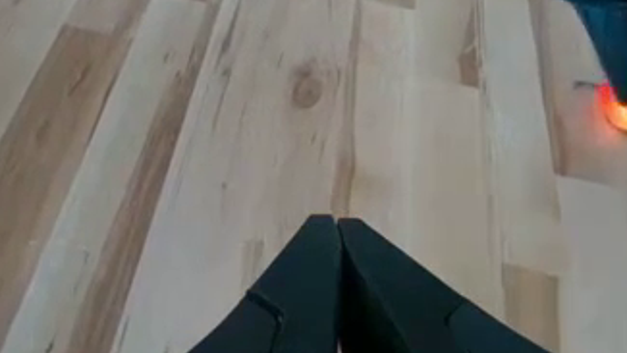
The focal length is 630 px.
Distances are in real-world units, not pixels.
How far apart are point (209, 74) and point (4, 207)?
13.9 centimetres

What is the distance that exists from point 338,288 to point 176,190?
0.25 meters

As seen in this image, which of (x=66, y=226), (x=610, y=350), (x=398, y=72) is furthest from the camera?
(x=398, y=72)

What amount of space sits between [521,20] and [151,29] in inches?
10.60

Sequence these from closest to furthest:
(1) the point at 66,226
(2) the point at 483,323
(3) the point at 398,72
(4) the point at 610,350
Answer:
(2) the point at 483,323 < (1) the point at 66,226 < (4) the point at 610,350 < (3) the point at 398,72

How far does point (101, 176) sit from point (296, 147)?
107 millimetres

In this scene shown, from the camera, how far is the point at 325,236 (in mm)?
96

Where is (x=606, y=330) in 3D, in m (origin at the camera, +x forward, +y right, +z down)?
(0.329, 0.148, 0.078)

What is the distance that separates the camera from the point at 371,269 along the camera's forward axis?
0.09m

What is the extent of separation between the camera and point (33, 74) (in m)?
0.34

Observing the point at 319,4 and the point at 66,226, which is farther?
the point at 319,4

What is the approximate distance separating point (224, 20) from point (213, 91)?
6.3 centimetres

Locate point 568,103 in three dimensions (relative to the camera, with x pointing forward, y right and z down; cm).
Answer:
(42.2, 16.8, -4.9)

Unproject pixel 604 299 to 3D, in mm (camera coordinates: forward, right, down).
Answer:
(340, 152, 64)

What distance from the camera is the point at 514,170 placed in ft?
1.24

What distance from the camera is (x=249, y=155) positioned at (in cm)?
34.2

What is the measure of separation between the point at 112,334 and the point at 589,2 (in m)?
0.29

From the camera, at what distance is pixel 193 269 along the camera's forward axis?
0.30 meters

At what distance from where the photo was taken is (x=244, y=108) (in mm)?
360

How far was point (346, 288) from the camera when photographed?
8.8cm

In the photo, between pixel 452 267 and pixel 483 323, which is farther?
pixel 452 267

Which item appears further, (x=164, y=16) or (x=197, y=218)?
(x=164, y=16)

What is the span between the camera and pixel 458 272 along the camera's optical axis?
12.99 inches
